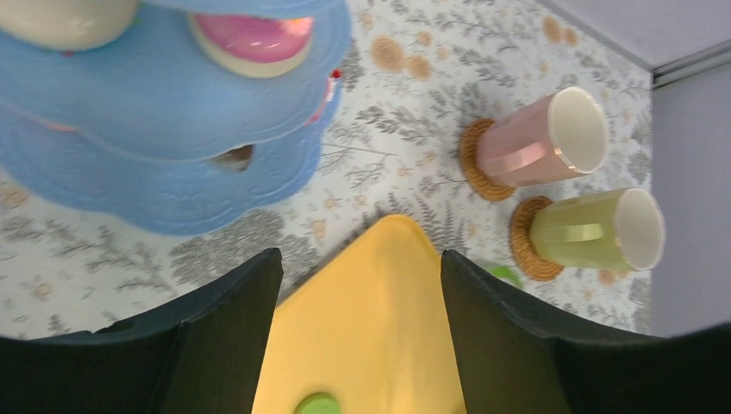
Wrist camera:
Q1. A stop to keep the pink mug from being shoved away by the gripper should go on which side of the pink mug, right or left, in the camera's view?
A1. right

Q2. Is a leftward move in the image the correct choice for getting from the pink pastry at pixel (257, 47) to the pink mug?
A2. no

Q3. Is the pink pastry in the direction the gripper goes when it moves right in the camera image?
A3. no

Q4. Suppose a lens blur is added that grows stronger with distance from the camera. Which of the pink pastry or the pink mug would be more blurred?
A4. the pink mug

Q5. A helper must lay a rope straight from the camera to one object. Which requires the shortest rope, the pink mug or the pink pastry?
A5. the pink pastry

Q6. If this photo were rotated 180 degrees, which would then sit nearer the top edge, the pink mug or the pink pastry?
A6. the pink mug

